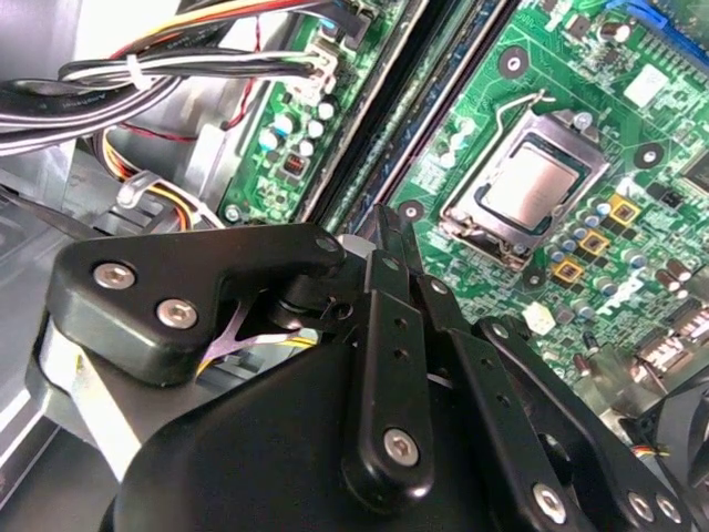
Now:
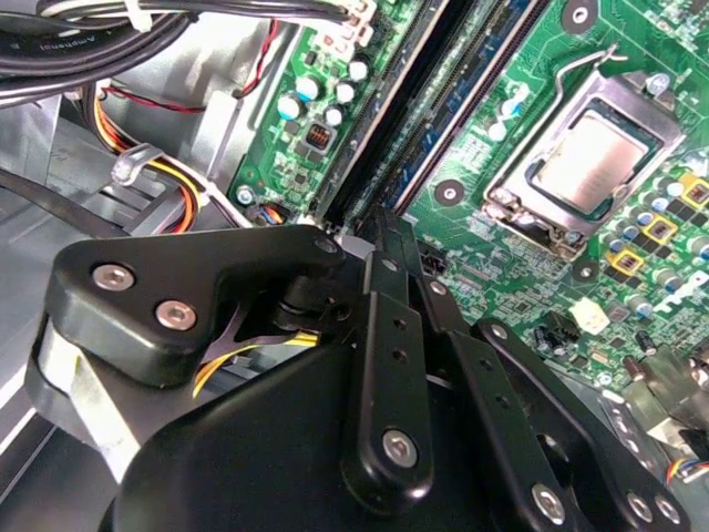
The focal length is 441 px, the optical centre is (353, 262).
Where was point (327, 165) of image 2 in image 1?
[303, 188]
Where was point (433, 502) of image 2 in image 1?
on the gripper
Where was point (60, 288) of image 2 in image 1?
on the gripper
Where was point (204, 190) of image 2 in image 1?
[196, 209]
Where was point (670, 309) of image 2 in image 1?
[611, 312]
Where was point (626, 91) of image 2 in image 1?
[556, 126]
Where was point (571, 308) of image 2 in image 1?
[523, 312]
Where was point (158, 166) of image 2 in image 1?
[157, 191]
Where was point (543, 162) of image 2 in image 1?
[489, 185]
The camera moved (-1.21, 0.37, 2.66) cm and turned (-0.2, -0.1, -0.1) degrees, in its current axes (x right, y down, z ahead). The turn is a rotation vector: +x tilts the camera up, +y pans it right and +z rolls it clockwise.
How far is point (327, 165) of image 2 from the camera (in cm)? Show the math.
Same point in image 1: (303, 188)
Lens distortion: small
With the camera's turn undone = (303, 188) rotated by (0.2, 0.1, 0.1) degrees = (304, 186)
Parallax in x = 304 − 327 = -23 px
Pixels from centre = 304 − 353 = -49 px
Depth = (focal length × move right − pixels from centre × move ahead) ÷ parallax = (441 × (-1.21) − (-49) × 2.66) ÷ (-23) = (-533.61 − (-130.34)) ÷ (-23) = -403.27 ÷ (-23) = 17.5 cm
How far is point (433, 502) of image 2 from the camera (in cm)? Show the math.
Same point in image 1: it moves with the camera, so can't triangulate
Depth by eye ≈ 6.8 cm
